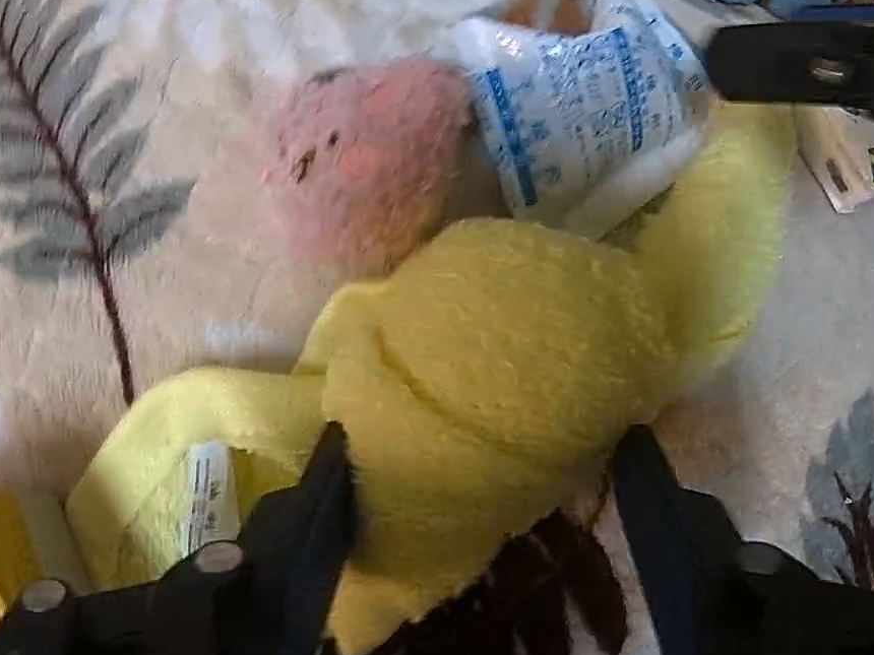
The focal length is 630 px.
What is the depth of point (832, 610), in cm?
6.2
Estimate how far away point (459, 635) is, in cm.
12.6
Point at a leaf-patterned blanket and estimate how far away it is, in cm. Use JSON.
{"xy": [8, 214], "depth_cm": 13.8}
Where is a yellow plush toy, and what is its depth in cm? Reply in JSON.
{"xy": [483, 379], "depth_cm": 9.7}
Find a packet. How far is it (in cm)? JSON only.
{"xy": [589, 127], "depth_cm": 15.7}
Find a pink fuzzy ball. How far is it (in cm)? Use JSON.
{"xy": [364, 145], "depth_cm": 12.0}
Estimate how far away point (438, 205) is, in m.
0.13
